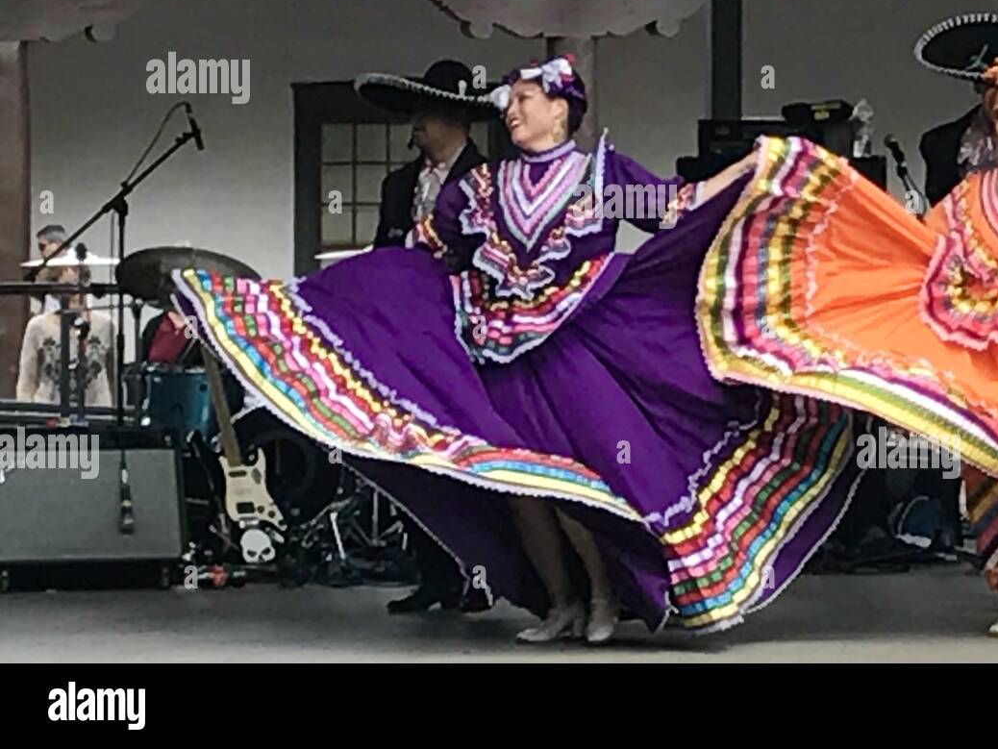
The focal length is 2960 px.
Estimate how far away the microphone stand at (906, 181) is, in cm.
986.7
